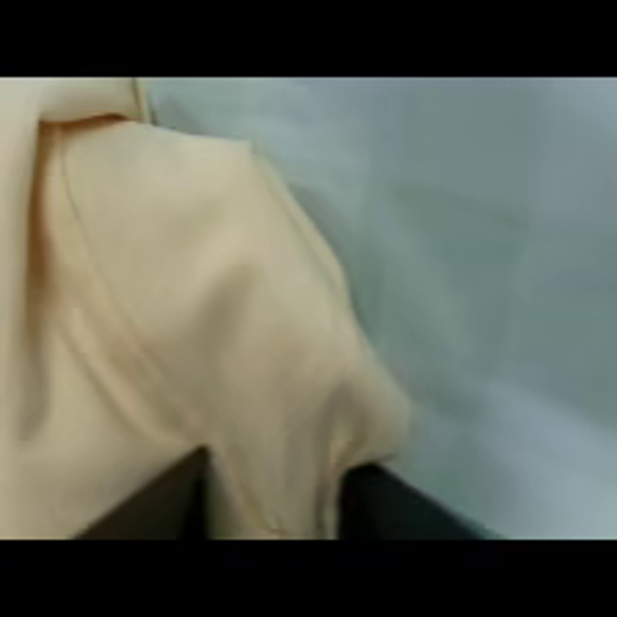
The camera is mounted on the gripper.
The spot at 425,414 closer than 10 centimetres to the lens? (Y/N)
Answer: N
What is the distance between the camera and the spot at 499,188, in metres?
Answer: It's about 0.136 metres away.
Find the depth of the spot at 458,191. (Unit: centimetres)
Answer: Around 14.2 centimetres.
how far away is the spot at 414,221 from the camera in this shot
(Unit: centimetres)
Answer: Close to 15.3 centimetres.
